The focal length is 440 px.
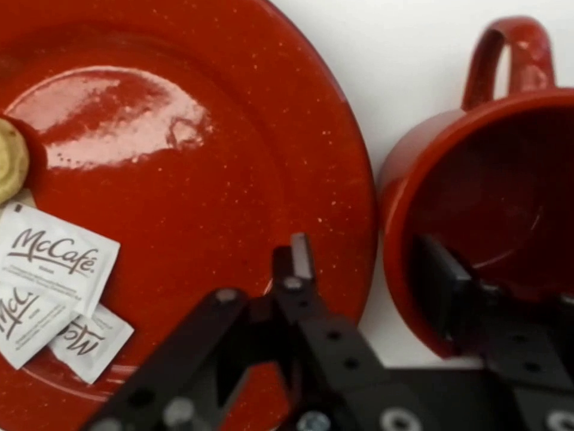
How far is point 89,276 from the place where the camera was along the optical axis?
233mm

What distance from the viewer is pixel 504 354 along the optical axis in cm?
9.3

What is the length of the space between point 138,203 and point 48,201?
0.164ft

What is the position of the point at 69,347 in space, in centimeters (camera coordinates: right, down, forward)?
(-12.3, 7.4, 24.5)

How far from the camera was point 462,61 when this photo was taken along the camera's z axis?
203 mm

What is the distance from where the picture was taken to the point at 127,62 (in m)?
0.212

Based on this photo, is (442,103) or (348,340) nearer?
(348,340)

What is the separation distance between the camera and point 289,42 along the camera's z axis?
0.189m

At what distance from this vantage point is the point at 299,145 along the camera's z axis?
0.666 feet

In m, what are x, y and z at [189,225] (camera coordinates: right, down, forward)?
(-0.051, 0.005, 0.229)

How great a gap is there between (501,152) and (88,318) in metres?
0.228

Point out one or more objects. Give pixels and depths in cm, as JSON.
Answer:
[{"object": "white countertop", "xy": [404, 53], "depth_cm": 20.4}, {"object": "red mug", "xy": [530, 191], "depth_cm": 20.2}, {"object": "speckled red plate", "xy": [182, 198], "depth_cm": 22.6}]

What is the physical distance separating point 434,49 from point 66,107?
0.181 m

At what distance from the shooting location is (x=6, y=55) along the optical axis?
0.690 feet

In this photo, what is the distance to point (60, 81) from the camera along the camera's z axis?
21.7 centimetres

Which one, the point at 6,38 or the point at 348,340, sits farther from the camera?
the point at 6,38

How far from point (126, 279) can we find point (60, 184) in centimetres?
6.1

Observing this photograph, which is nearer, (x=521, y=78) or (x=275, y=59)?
(x=521, y=78)
